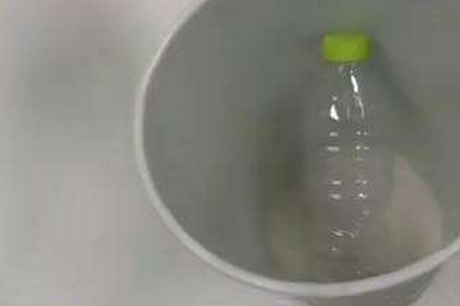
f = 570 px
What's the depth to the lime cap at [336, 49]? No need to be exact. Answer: 0.37 m
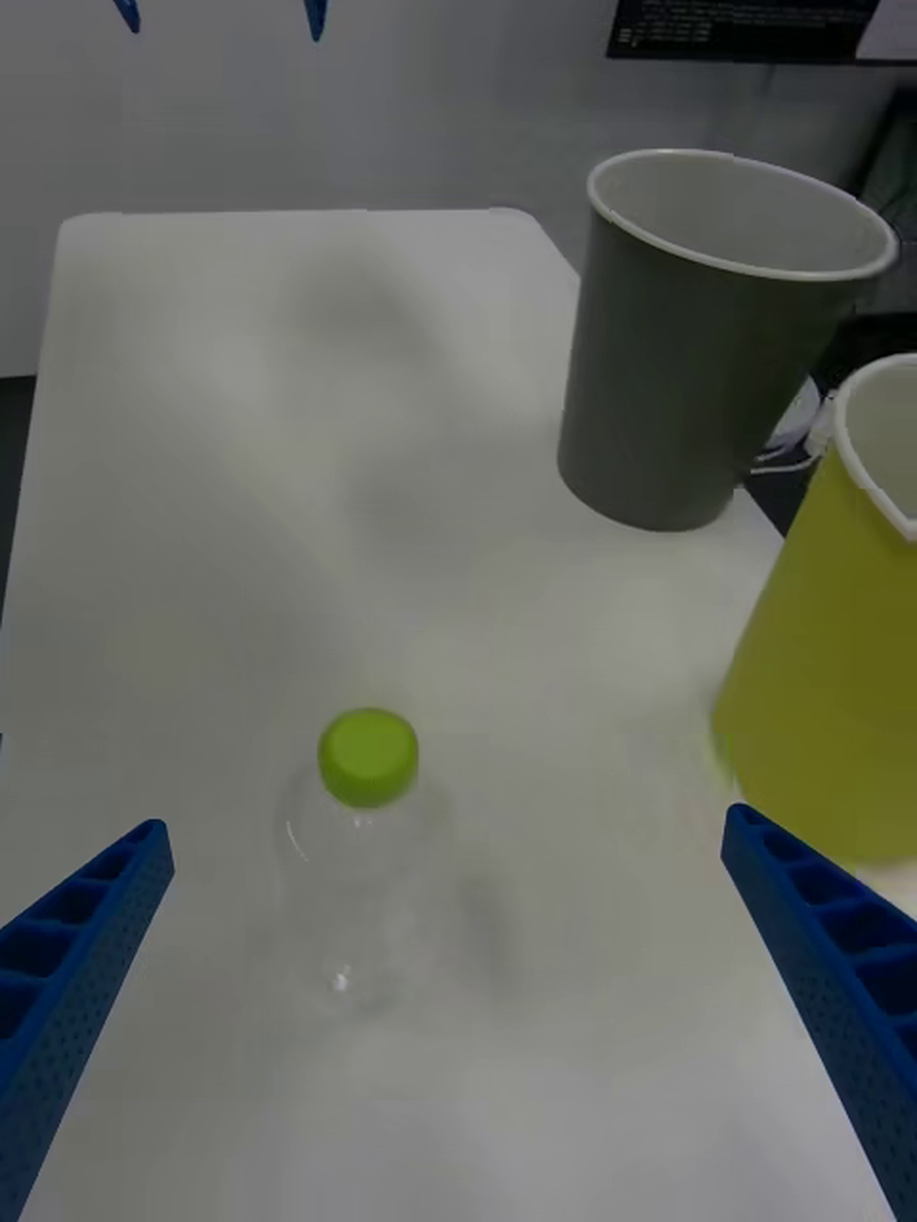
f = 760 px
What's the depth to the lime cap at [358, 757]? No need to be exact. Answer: 0.23 m
